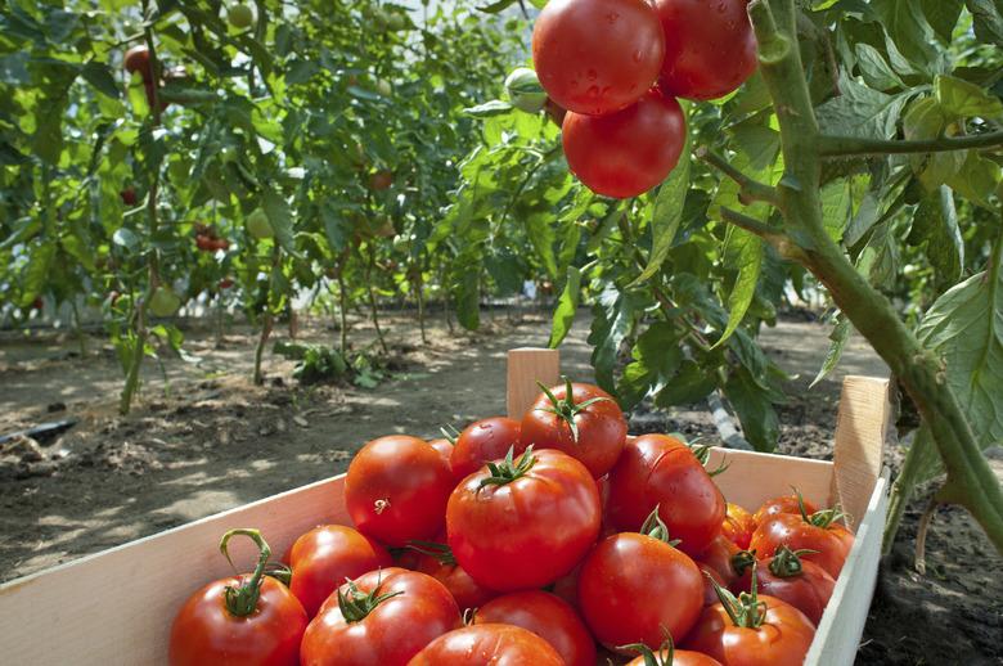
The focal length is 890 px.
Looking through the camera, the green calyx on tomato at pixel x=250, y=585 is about 20 inches away.
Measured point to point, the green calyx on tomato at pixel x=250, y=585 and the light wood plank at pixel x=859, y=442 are 16 inches apart.
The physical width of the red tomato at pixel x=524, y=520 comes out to 3 inches.
